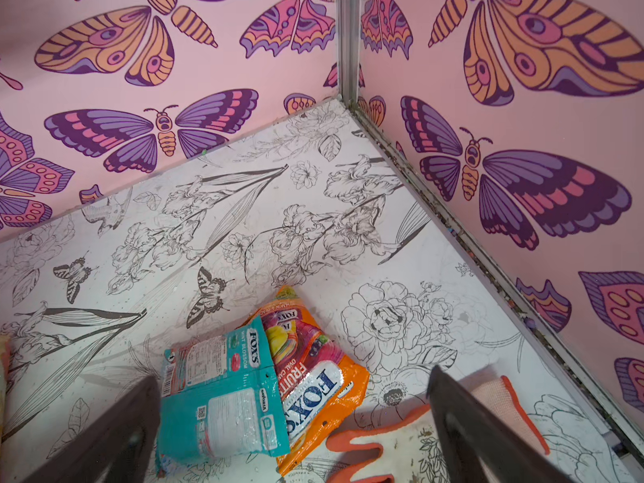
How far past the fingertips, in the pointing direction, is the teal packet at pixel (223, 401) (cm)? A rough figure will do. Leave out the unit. 13
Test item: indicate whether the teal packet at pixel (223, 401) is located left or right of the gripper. left
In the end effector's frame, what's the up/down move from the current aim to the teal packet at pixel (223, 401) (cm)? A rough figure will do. down: 21
